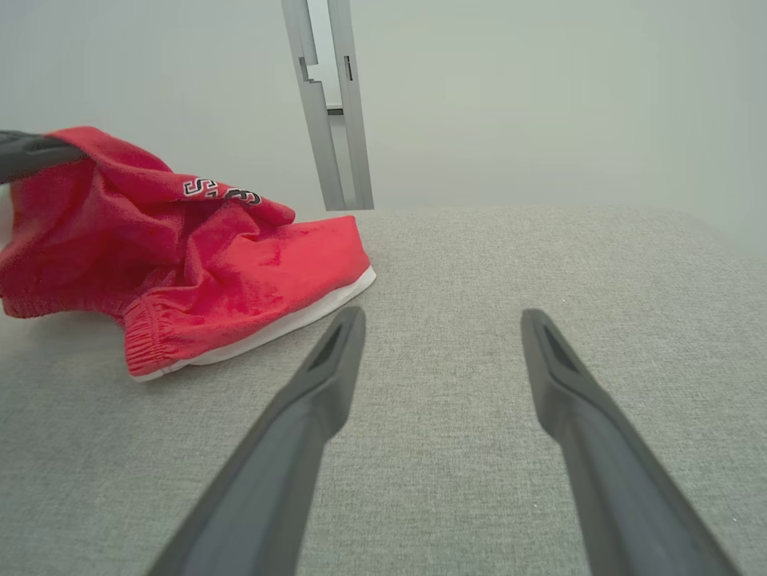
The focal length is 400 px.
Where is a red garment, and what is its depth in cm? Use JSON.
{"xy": [145, 245], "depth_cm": 24.1}
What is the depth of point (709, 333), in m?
0.259
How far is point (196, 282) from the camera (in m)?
0.239
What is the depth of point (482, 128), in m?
0.682
